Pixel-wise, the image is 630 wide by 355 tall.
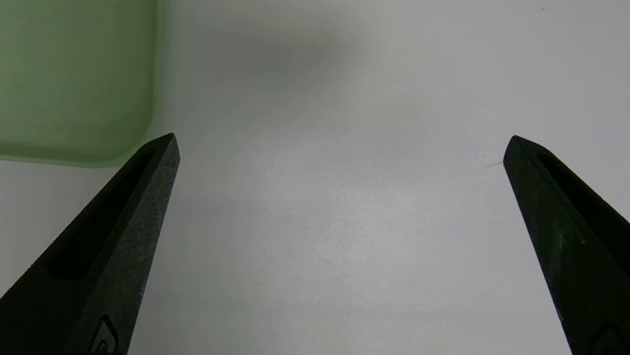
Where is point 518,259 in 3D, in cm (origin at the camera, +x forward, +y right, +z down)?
(27.1, 12.7, 5.1)

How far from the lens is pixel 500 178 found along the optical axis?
258 millimetres

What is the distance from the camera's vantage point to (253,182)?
244 millimetres

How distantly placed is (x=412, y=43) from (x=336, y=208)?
0.10 metres

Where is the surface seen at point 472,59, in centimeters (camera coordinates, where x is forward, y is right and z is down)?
(24.1, 8.8, -6.6)

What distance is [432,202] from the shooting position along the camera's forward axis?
25.7cm

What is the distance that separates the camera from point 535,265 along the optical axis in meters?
0.27

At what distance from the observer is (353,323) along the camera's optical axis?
0.884 feet

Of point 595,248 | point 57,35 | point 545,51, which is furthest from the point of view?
point 545,51

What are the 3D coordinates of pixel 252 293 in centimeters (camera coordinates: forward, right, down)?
(25.9, -3.8, 6.9)

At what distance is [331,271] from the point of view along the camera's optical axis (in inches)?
10.26

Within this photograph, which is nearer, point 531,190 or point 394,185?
point 531,190

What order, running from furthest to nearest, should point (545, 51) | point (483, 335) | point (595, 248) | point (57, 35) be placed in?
point (483, 335), point (545, 51), point (57, 35), point (595, 248)

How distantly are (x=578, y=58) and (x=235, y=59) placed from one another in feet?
0.64

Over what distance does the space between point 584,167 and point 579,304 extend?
20.8 centimetres

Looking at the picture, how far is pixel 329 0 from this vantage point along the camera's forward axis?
227 millimetres

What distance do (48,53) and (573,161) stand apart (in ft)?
0.99

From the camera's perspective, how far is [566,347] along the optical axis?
0.29 metres

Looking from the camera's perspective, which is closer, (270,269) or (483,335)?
(270,269)

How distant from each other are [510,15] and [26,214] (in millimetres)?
292

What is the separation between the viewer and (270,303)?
262mm

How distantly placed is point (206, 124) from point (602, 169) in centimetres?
23.7
